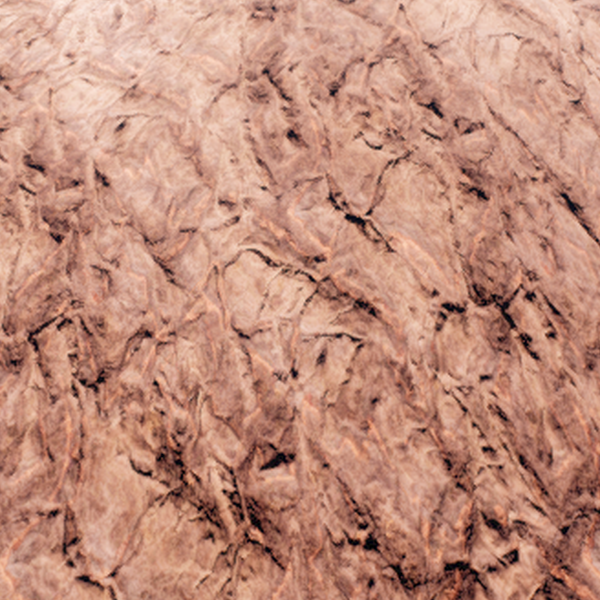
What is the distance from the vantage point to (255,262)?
5.68 meters

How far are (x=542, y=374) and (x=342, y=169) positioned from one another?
8.63 ft

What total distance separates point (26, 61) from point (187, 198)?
3322 mm

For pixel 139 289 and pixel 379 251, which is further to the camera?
pixel 379 251

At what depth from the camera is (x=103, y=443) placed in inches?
184

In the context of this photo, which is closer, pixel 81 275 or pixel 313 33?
pixel 81 275

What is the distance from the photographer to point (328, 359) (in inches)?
211

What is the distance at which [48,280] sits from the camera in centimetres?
528

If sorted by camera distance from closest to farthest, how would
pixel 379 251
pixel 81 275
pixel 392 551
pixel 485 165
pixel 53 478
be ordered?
pixel 53 478 < pixel 392 551 < pixel 81 275 < pixel 379 251 < pixel 485 165

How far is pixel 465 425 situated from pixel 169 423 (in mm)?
2454

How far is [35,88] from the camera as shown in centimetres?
659

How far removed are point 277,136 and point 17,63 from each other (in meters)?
3.69

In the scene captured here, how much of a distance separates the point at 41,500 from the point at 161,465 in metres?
0.92

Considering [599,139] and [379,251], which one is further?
[599,139]

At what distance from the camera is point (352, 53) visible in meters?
6.89

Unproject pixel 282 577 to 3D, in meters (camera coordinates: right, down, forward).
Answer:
(-0.17, 1.92, 4.53)

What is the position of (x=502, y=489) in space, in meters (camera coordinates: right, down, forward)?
(1.52, 1.42, 5.19)

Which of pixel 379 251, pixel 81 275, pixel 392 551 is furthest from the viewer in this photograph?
pixel 379 251

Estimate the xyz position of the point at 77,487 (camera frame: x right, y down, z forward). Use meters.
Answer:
(-1.71, 1.40, 4.50)

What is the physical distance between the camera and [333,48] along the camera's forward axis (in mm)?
6933

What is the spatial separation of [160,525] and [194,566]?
0.36 m

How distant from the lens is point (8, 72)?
6.72 meters

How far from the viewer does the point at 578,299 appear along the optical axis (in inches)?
239
